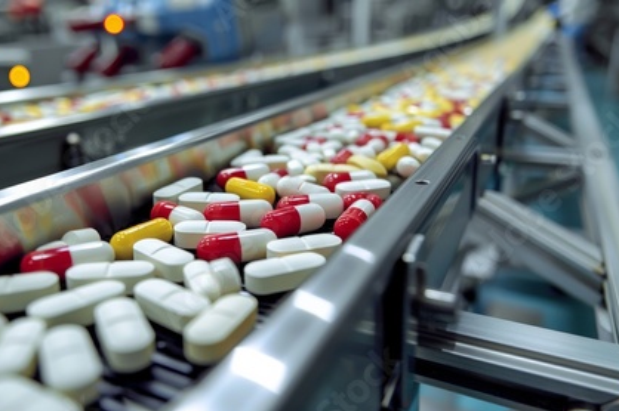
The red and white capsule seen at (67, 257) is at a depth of 13.3 cm.
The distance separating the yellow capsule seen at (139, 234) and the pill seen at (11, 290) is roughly 3.2 cm.
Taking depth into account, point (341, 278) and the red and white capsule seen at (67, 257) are 5.6 cm apart.
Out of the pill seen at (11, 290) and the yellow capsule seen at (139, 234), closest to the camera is the pill.
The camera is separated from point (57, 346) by 10.7 cm.
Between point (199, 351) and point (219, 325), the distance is 0.5 cm.
